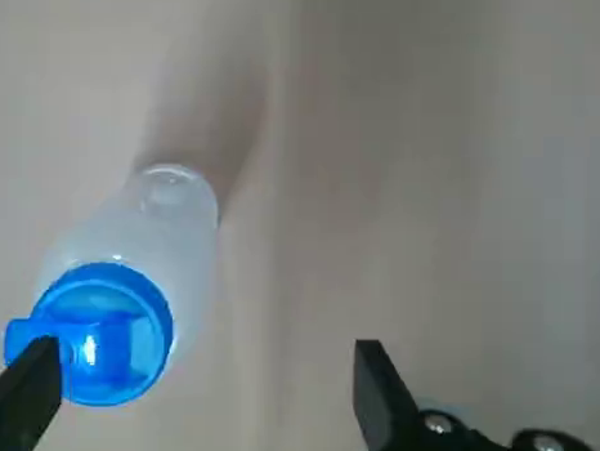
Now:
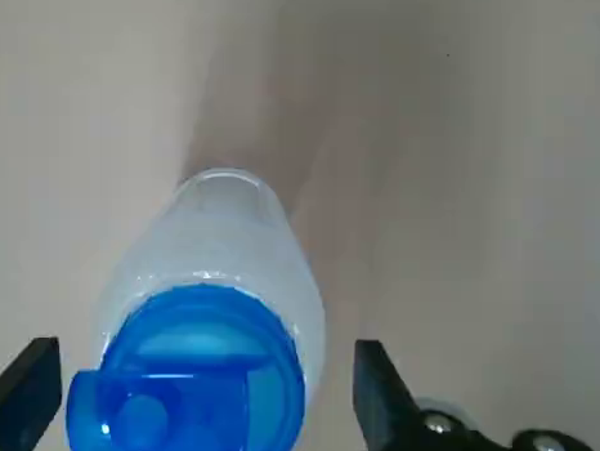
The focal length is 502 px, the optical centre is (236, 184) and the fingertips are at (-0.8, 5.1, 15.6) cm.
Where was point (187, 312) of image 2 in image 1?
[93, 280]
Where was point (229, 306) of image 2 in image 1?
[121, 277]
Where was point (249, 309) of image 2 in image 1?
[134, 280]
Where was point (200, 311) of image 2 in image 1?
[101, 280]
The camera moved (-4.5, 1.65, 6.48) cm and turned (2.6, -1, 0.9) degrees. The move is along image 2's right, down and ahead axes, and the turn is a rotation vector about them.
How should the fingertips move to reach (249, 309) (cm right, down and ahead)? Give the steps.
Match in image 1: (134, 280)
Lens distortion: small
Without the rotation = (134, 280) rotated by (-2.6, 1, -0.9) degrees = (144, 305)
Disparity in x = 144 - 249 = -105 px
Pixels from centre = 144 - 236 = -92 px
Depth = (focal length · move right - pixels from centre · move ahead) / disparity = (502 · (-4.5) - (-92) · 6.48) / (-105) = (-2259 - (-596.16)) / (-105) = -1662.84 / (-105) = 15.8 cm
Right of the camera = (x - centre x) · depth / focal length = (249 - 236) · 15.8 / 502 = 0.4 cm
Down from the camera = (y - centre y) · depth / focal length = (309 - 184) · 15.8 / 502 = 3.9 cm
Offset = (right, down, depth) - fingertips = (0.4, 3.9, 15.8) - (-0.8, 5.1, 15.6) = (1.2, -1.2, 0.2) cm
If I closed now, would that point be between the fingertips? maybe
